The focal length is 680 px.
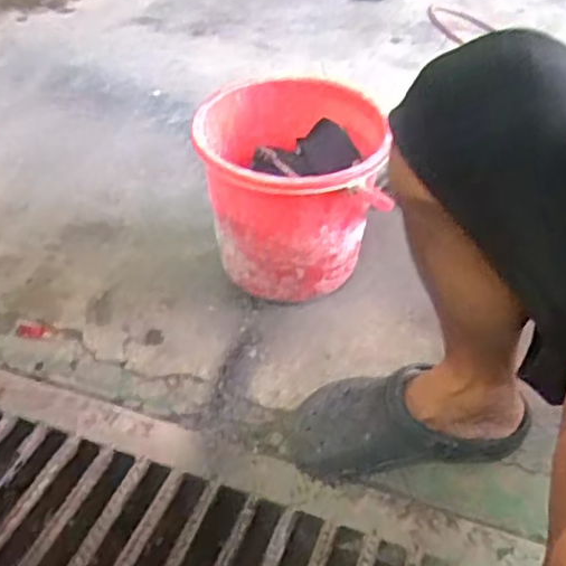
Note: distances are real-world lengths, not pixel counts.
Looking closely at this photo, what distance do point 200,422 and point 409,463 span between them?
10.00 inches

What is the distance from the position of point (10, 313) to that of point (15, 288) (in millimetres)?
50

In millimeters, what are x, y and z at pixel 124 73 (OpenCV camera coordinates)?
(-358, -475, 1540)

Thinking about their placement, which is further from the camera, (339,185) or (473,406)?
(339,185)

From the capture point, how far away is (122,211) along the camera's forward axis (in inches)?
44.15

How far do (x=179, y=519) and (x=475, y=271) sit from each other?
1.647ft

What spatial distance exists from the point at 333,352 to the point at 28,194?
0.61 metres

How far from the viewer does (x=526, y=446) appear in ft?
2.54

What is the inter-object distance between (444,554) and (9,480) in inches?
19.24

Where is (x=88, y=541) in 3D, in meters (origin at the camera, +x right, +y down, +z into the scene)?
(-0.204, 0.272, 0.722)

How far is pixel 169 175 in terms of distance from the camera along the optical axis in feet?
3.87

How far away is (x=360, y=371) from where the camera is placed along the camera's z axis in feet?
2.80

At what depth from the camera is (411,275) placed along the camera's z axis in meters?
0.99

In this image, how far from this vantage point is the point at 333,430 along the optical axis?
75.4cm

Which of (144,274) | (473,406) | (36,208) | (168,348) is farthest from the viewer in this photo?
(36,208)

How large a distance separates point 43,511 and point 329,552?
0.32 metres

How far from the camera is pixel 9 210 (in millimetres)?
1133

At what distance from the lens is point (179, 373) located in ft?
2.88

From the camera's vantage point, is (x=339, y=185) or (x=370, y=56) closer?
(x=339, y=185)

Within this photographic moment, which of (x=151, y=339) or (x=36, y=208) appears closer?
(x=151, y=339)

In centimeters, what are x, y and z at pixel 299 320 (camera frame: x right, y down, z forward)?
(2.3, 5.2, 95.5)

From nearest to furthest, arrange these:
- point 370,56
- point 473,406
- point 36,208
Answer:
1. point 473,406
2. point 36,208
3. point 370,56

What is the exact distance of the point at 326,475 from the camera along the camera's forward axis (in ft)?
2.53
